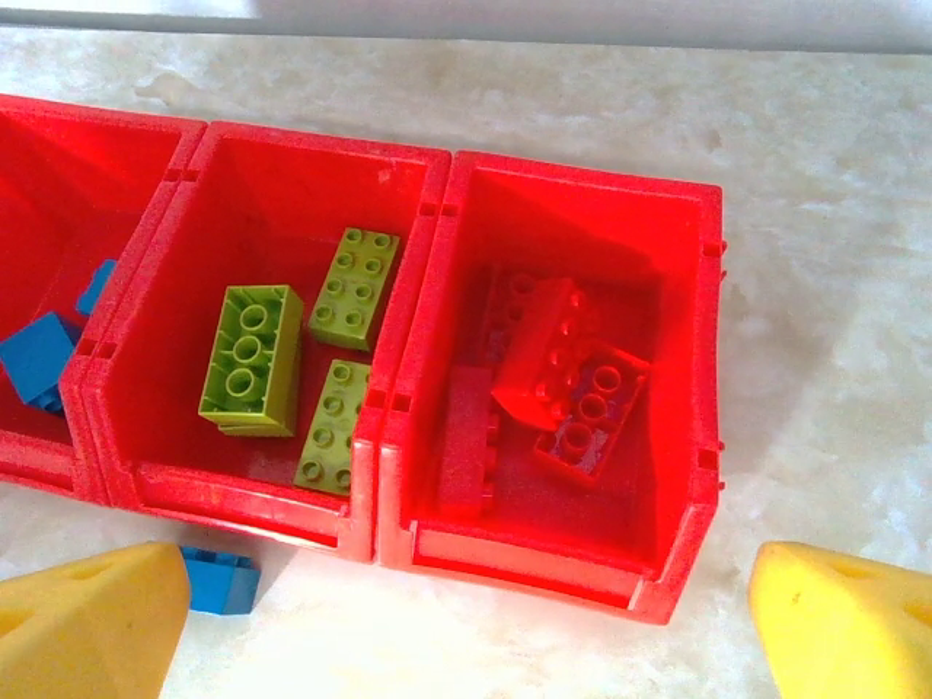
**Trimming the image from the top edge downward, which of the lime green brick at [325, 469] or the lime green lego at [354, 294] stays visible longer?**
the lime green brick

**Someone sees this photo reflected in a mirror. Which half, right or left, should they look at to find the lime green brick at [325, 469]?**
right

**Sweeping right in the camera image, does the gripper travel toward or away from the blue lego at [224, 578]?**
away from

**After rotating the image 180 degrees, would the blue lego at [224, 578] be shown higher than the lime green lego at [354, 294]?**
yes

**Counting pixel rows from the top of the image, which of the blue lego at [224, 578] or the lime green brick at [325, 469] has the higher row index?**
the blue lego

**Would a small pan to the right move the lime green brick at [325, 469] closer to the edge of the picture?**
yes

